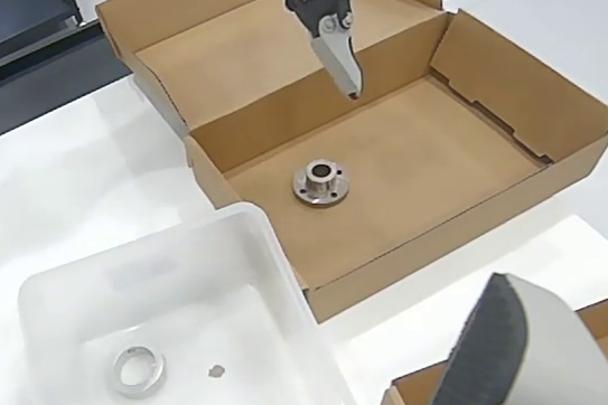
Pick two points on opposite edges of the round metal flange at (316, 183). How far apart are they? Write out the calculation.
Real span ≈ 5.5 cm
Edges: (292, 183), (349, 183)
Span in pixels = 349 - 292 = 57 px
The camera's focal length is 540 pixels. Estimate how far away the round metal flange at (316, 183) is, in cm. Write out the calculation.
Depth = focal length * real span / span in pixels = 540 * 5.5 / 57 = 52.1 cm
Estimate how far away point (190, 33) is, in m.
0.651
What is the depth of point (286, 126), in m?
0.562
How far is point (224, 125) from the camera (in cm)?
53.2
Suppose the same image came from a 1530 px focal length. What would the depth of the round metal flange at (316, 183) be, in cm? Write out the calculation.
Depth = focal length * real span / span in pixels = 1530 * 5.5 / 57 = 147.6 cm
